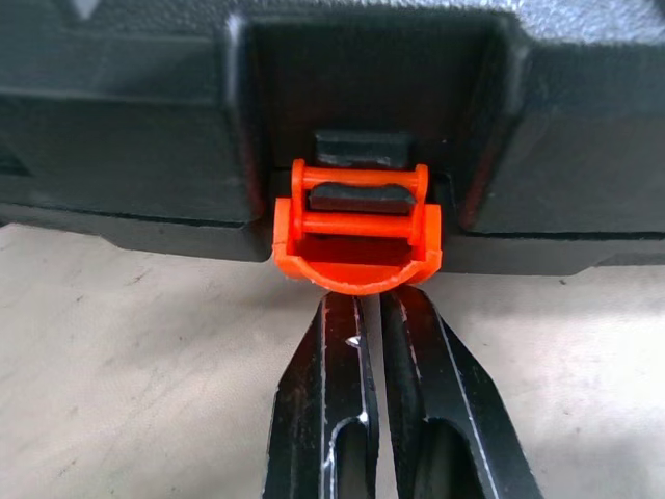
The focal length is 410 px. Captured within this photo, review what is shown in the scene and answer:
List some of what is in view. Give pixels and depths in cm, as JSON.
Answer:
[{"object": "small orange latch", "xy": [353, 233], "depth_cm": 7.1}]

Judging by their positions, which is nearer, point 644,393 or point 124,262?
point 644,393

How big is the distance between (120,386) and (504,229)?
9.5 centimetres

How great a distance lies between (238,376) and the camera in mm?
100

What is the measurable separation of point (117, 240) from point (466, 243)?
7.7cm

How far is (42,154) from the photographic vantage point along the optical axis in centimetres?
6.1

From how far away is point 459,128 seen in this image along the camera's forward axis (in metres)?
0.063

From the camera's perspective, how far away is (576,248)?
7.6 centimetres

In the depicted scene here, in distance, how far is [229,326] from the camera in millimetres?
104

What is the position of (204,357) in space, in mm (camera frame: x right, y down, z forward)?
(-31, 27, 102)

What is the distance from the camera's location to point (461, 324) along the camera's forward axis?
99 mm

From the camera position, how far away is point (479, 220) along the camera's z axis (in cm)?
6.9

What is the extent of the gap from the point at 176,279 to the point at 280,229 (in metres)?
0.053

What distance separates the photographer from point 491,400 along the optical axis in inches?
2.42

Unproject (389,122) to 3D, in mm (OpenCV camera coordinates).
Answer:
(10, -20, 64)

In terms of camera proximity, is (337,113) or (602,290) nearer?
(337,113)

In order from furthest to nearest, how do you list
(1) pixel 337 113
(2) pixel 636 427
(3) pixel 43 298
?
(3) pixel 43 298, (2) pixel 636 427, (1) pixel 337 113

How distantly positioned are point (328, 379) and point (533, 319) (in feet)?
0.202
